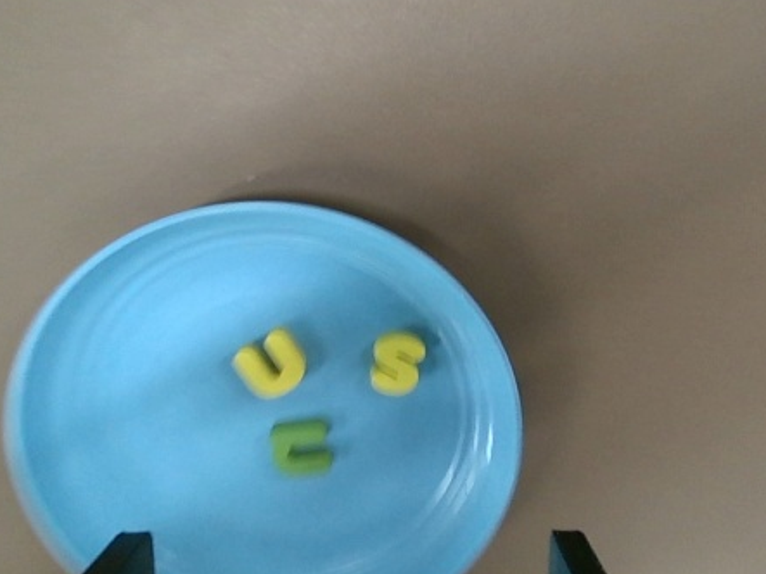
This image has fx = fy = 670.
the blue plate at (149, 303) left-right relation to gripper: left
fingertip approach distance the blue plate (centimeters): 10
